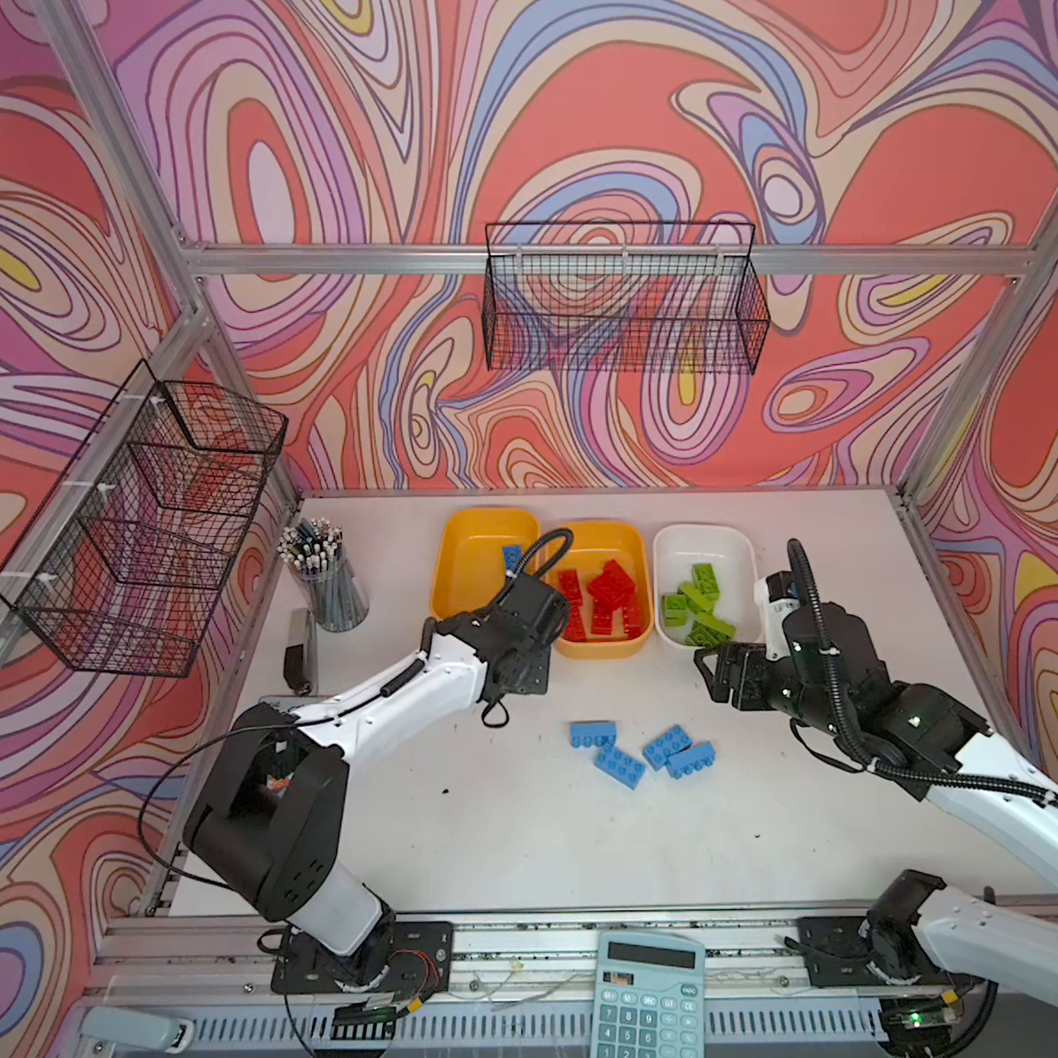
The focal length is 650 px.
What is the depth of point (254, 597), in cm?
114.4
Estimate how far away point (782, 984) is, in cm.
73.2
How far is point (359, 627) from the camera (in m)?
1.05
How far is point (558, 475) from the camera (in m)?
1.27
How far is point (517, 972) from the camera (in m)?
0.74
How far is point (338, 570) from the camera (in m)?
0.95
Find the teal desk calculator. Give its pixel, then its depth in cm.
(649, 985), 70.9 cm
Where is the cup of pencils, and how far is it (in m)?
(313, 551), 0.915 m
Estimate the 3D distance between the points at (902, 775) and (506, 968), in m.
0.50
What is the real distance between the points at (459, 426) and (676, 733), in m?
0.66
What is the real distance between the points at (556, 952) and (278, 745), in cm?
47.0
